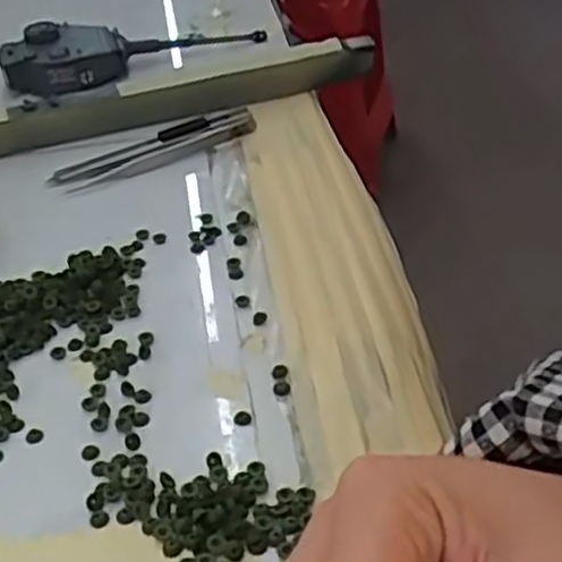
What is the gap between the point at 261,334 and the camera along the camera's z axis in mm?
383

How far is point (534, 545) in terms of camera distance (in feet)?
0.637

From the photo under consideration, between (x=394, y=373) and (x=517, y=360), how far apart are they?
2349 millimetres

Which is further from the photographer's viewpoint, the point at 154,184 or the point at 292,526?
the point at 154,184

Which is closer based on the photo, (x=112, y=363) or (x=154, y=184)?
(x=112, y=363)

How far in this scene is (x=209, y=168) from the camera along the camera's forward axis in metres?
0.499

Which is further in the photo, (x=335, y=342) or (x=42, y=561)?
(x=335, y=342)

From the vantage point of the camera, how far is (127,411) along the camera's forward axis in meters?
0.348

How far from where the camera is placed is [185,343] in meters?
0.382

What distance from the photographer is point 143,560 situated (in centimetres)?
29.6

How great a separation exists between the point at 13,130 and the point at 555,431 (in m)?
0.393

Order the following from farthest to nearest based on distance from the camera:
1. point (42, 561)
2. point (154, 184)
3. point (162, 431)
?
point (154, 184)
point (162, 431)
point (42, 561)

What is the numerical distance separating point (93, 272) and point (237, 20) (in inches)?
12.36

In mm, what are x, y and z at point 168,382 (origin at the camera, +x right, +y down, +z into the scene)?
(-50, 45, 365)

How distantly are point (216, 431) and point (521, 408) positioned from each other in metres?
0.142

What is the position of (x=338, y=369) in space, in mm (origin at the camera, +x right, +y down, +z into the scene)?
(24, 38, 358)

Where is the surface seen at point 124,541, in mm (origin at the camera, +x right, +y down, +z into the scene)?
(-58, 95, 303)

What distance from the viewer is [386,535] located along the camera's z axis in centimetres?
18.9

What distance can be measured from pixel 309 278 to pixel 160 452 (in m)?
0.116

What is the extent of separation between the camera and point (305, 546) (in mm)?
205

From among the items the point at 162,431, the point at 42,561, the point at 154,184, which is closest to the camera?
the point at 42,561

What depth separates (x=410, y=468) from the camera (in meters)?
0.208

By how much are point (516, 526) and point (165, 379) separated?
0.658 ft
